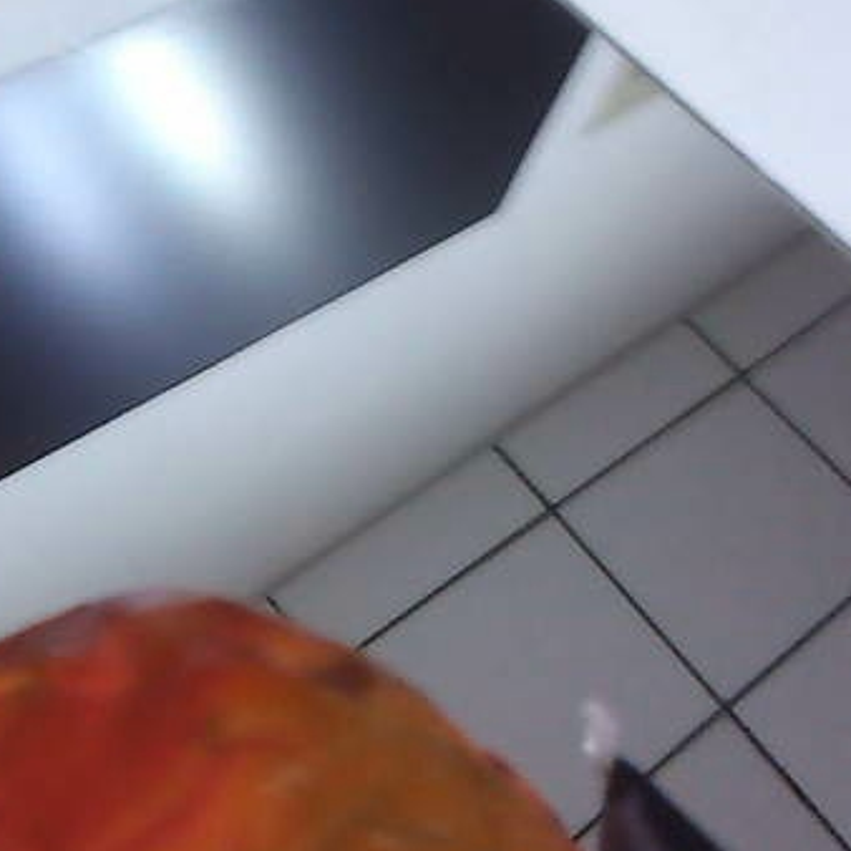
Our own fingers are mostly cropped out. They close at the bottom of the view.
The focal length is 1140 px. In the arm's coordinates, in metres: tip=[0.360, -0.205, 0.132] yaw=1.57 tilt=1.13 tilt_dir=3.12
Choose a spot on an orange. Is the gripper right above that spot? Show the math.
Orange: pixel (159, 794)
Spot straight below the gripper: (156, 815)
Error right in the image ~ 0.001 m
Error up in the image ~ -0.004 m
Image right, in the arm's axes = (cos(yaw), sin(yaw)) = (cos(1.57), sin(1.57)) = (0.001, 1.000)
Image up, in the arm's axes = (-sin(yaw), cos(yaw)) = (-1.000, 0.001)
Move = error right * image right + error up * image up = 0.001 * (0.001, 1.000) + (-0.004) * (-1.000, 0.001) = (0.004, 0.001) m
New position = tip + move = (0.360, -0.205) + (0.004, 0.001) = (0.364, -0.204) m
Distance to move = sqrt(0.004**2 + 0.001**2) = 0.004 m
Lined up (within 0.02 m)? 0.004 < 0.02, so yes
